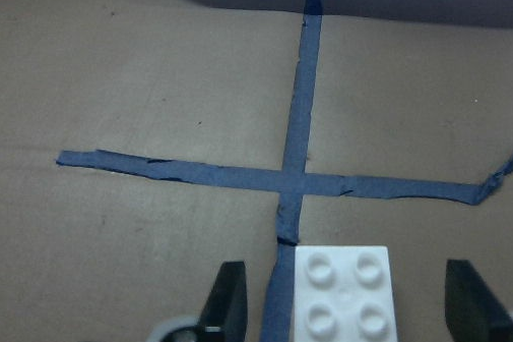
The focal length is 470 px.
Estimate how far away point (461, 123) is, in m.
0.219
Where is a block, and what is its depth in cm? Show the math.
Pixel: (344, 319)
Opposite edges: (294, 301), (392, 301)
Size in the image = 392 − 294 = 98 px
Real size ≈ 3.1 cm
Depth = focal length × real size / size in the image = 470 × 3.1 / 98 = 14.9 cm
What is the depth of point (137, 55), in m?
0.245
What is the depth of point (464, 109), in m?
0.225
